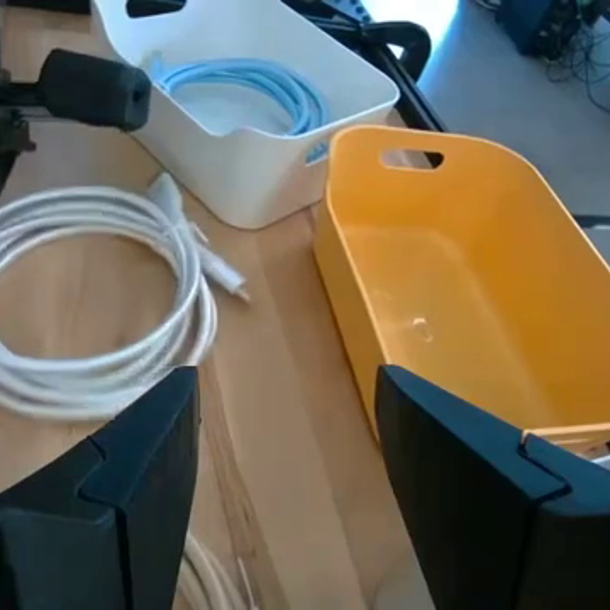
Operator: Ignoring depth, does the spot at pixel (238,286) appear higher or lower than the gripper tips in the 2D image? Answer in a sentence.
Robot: In the 2D image, the spot at pixel (238,286) appears higher than the gripper tips.
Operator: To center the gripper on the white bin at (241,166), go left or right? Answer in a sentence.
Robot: Horizontally, the white bin at (241,166) is offset from the gripper to the left.
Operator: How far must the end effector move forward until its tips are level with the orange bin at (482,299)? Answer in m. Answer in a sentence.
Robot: Measured along the approach axis, the fingertips are short of the orange bin at (482,299) by 0.26 meters.
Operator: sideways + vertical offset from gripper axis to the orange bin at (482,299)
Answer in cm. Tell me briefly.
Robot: Move 15 centimeters to the right and 7 centimeters down.
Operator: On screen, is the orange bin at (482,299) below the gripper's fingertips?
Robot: No.
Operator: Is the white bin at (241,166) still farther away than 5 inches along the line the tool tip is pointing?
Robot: Yes.
